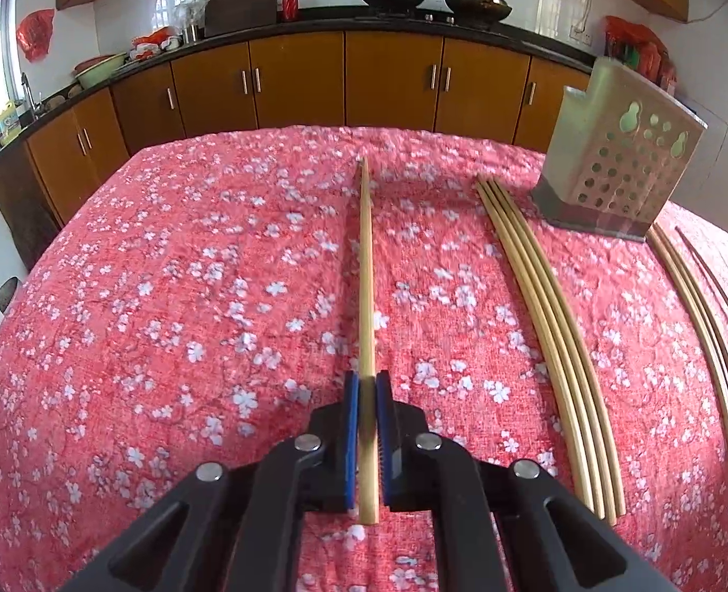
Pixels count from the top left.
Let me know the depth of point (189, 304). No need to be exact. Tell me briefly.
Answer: Relative to the camera, point (189, 304) sits at a depth of 16 centimeters.
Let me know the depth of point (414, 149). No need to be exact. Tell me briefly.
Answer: Relative to the camera, point (414, 149) sits at a depth of 29 centimeters.
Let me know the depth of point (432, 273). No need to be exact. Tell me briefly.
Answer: Relative to the camera, point (432, 273) sits at a depth of 18 centimeters.
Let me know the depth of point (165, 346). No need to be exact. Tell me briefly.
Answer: Relative to the camera, point (165, 346) sits at a depth of 14 centimeters.
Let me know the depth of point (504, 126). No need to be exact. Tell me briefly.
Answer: Relative to the camera, point (504, 126) sits at a depth of 118 centimeters.
